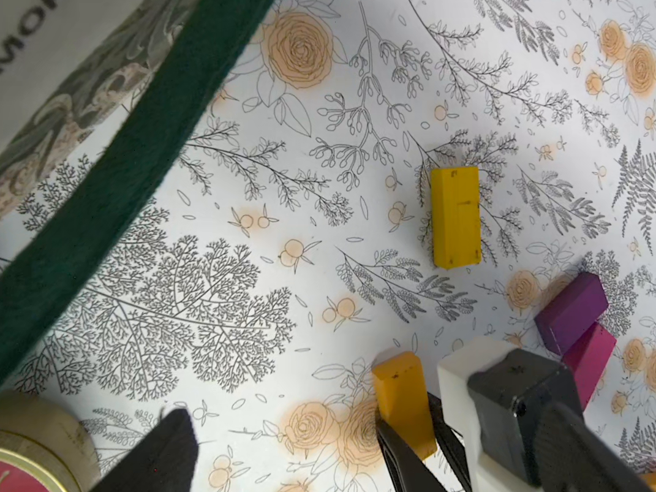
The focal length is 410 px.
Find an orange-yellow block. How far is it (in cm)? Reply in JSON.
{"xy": [399, 378], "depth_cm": 25.2}
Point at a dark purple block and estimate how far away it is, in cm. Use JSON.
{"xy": [578, 307], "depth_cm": 31.0}
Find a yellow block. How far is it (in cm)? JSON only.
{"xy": [451, 182], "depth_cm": 25.7}
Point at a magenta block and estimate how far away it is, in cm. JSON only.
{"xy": [590, 353], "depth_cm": 31.6}
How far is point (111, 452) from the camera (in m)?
0.202
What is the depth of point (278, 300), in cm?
23.1
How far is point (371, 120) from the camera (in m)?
0.249
